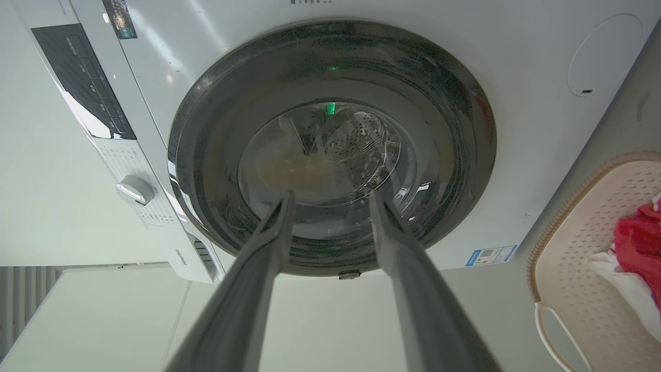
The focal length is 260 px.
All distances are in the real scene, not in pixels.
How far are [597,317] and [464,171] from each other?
327 mm

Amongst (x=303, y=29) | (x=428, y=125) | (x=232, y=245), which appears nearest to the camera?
(x=303, y=29)

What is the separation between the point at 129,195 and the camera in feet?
1.448

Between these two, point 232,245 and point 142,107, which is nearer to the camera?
point 142,107

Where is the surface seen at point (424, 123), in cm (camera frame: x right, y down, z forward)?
(13.2, -8.4, 35.2)

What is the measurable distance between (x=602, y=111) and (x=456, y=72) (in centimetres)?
31.7

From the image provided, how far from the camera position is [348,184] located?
1.630 feet

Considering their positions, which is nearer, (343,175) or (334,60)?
(334,60)

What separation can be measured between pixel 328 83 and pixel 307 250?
34.7 cm

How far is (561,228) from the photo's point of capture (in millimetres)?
390

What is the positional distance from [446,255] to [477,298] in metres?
0.358

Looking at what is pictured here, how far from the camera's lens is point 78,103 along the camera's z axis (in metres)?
0.377

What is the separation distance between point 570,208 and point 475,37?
0.931ft

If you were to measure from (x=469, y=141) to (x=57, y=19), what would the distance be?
0.580 m

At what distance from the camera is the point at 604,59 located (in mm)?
352

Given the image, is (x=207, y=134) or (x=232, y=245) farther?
(x=232, y=245)

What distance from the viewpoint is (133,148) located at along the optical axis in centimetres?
41.3

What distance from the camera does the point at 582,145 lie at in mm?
446

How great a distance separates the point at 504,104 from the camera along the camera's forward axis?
0.383 m

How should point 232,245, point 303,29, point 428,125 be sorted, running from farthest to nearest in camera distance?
point 232,245 > point 428,125 > point 303,29

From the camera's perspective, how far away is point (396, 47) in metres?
0.286

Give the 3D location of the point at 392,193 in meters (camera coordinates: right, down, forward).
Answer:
(0.123, 0.019, 0.493)

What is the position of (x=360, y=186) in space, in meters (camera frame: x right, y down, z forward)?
(0.061, 0.005, 0.502)
